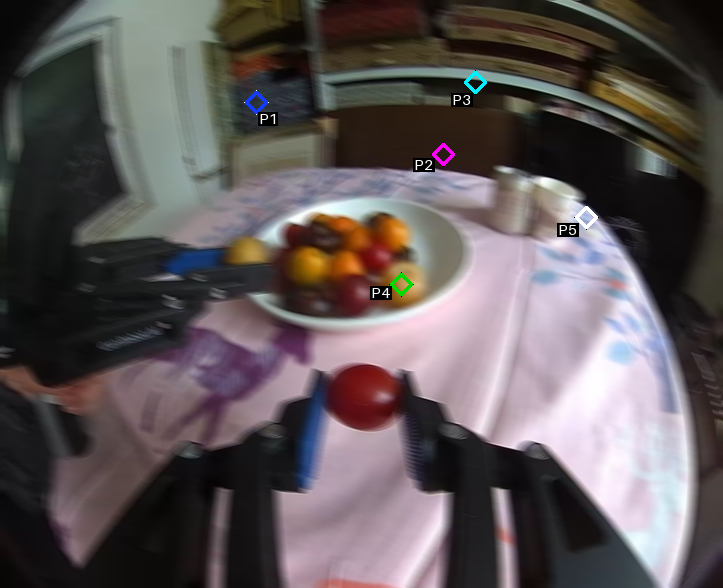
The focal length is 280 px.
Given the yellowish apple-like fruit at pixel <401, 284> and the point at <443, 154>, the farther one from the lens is the point at <443, 154>.
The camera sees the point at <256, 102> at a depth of 115 cm.
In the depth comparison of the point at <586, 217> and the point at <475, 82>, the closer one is the point at <586, 217>.
